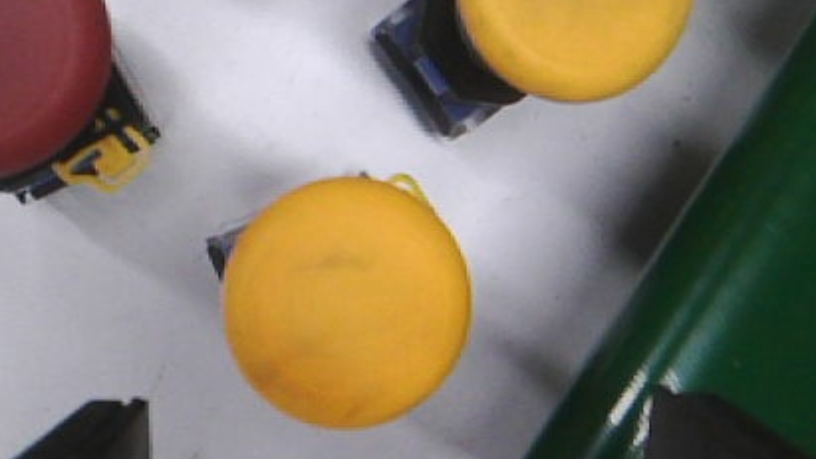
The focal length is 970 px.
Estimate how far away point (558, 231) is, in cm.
22.8
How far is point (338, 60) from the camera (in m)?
0.217
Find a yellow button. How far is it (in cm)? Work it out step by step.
Location: (346, 279)
Edge pixels: (347, 177), (347, 426)
Size in the image = 426 - 177 = 249 px
Real size: about 3.7 cm
Distance = focal length * real size / size in the image = 970 * 3.7 / 249 = 14.4 cm
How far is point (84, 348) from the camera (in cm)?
21.0
